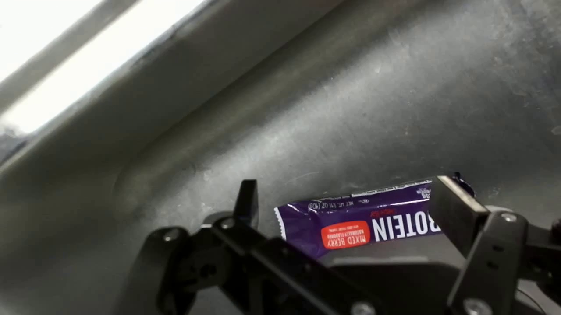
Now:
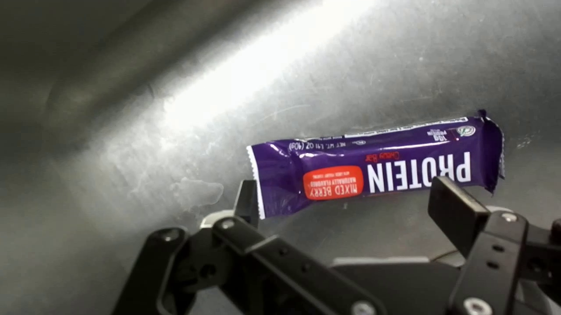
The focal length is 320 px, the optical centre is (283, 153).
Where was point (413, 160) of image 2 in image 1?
[407, 214]
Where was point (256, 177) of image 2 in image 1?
[283, 233]
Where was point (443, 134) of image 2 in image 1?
[429, 192]
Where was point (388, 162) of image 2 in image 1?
[388, 217]
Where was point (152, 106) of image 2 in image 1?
[194, 178]
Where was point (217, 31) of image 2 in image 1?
[246, 119]
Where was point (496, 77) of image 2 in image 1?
[465, 145]
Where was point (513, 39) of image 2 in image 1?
[475, 116]
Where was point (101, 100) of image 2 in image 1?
[154, 176]
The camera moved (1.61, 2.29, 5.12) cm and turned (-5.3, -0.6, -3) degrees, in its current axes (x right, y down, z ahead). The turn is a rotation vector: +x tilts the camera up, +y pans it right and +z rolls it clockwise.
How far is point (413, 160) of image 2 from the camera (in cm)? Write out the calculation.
Same point in image 1: (407, 214)
Lens distortion: small
Corrected for the turn = (407, 214) rotated by (5.3, 0.6, 3) degrees = (407, 190)
Shift in y = 190 − 160 = 30 px
Pixels from centre = 190 − 153 = 37 px
Depth = (focal length × move down − pixels from centre × move ahead) ÷ shift = (320 × 2.29 − 37 × 5.12) ÷ 30 = (732.8 − 189.44) ÷ 30 = 543.36 ÷ 30 = 18.1 cm
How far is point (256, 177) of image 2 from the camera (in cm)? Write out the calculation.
Same point in image 1: (283, 233)
Lens distortion: small
Corrected for the turn = (283, 233) rotated by (5.3, 0.6, 3) degrees = (283, 202)
Shift in x = 283 − 256 = 27 px
Pixels from centre = 283 − 283 = 0 px
Depth = (focal length × move right − pixels from centre × move ahead) ÷ shift = (320 × 1.61 − 0 × 5.12) ÷ 27 = (515.2 − 0) ÷ 27 = 515.2 ÷ 27 = 19.1 cm
